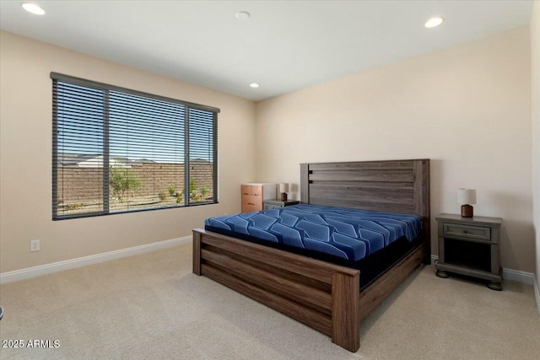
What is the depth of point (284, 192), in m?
4.555
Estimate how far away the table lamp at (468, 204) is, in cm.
272.5
